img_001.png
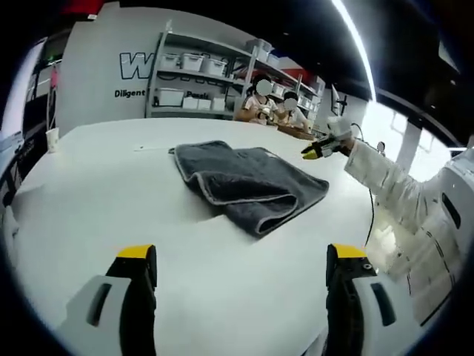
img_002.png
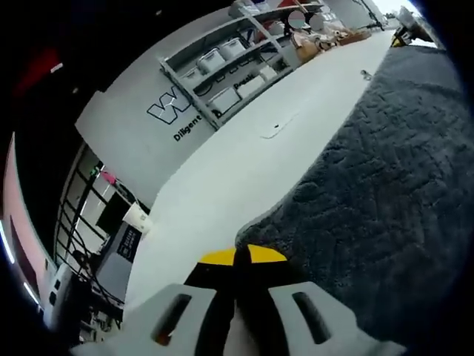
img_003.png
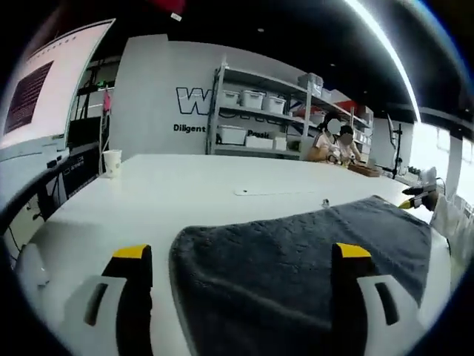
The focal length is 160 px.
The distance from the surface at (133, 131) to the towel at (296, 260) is 2668 mm.
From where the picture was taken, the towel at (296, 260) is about 179 mm away.
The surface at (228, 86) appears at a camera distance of 2351 mm.
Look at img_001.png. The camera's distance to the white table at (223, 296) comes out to 136 mm.
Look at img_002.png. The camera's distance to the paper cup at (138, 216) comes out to 372 mm.
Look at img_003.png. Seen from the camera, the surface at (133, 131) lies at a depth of 1981 mm.
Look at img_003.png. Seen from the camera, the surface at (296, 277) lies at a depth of 149 mm.
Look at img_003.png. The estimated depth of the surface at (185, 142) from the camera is 2424 mm.
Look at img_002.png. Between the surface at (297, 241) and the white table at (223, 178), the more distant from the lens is the white table at (223, 178).
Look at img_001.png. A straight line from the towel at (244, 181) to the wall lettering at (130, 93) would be 2659 mm long.
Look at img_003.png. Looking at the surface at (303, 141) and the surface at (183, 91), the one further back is the surface at (183, 91).
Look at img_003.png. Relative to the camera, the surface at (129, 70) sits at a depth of 1579 mm.
